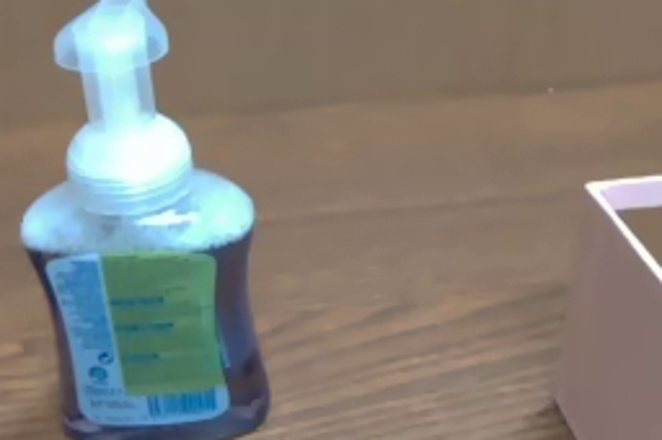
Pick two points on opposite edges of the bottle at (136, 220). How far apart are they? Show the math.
True span: about 7.7 cm
Opposite edges: (26, 246), (246, 196)
Span in pixels = sqrt((246 - 26)^2 + (246 - 196)^2) = 226 px
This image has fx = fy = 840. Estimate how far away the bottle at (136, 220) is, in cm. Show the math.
Depth = focal length * true span / span in pixels = 840 * 7.7 / 226 = 28.6 cm
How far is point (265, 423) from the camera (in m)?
0.344
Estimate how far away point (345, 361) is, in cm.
37.8
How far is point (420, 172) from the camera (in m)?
0.535
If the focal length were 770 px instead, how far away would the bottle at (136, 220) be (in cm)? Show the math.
Depth = focal length * true span / span in pixels = 770 * 7.7 / 226 = 26.2 cm
